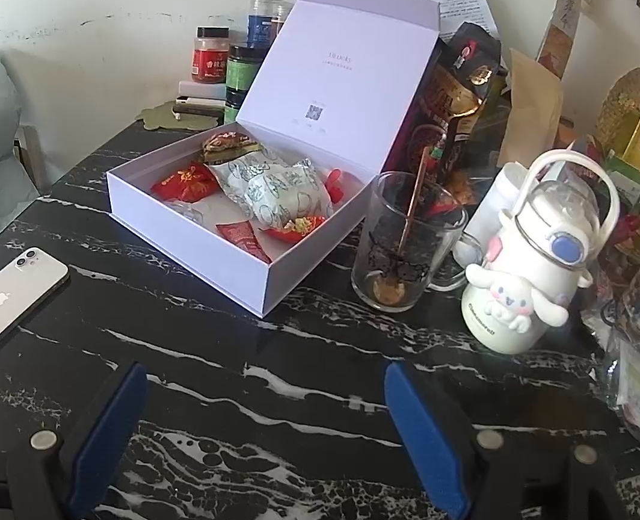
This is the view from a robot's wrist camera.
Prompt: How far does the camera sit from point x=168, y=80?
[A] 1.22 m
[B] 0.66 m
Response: B

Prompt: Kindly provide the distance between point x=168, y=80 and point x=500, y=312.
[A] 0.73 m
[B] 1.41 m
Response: A

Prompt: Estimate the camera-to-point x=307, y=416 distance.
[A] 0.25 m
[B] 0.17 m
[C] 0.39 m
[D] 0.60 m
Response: A

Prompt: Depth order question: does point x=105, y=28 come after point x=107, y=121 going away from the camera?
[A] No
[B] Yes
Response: A

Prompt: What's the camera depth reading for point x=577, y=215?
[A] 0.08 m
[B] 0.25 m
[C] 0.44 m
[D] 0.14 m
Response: B

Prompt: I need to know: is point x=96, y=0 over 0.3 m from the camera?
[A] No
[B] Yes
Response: B

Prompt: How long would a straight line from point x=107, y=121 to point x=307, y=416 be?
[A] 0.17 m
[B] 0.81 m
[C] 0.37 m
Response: B

